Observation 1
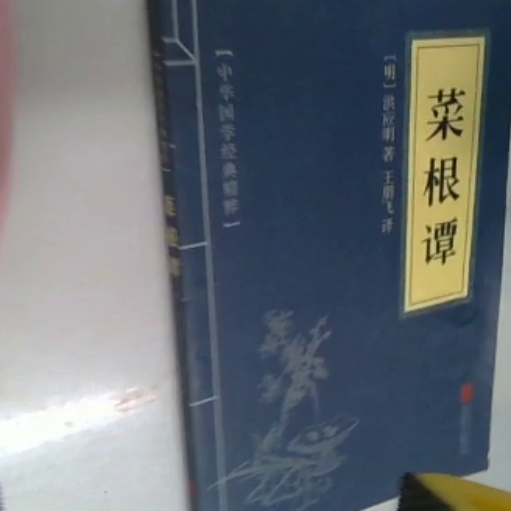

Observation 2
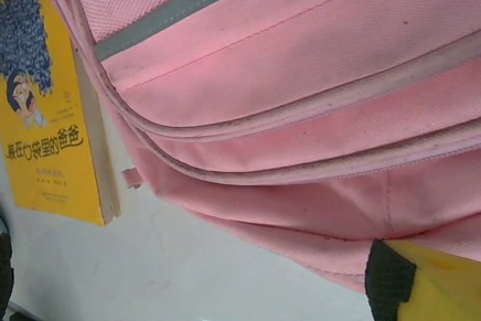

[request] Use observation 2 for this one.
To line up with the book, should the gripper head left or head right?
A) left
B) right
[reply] A
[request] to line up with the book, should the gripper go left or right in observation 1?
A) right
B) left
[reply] A
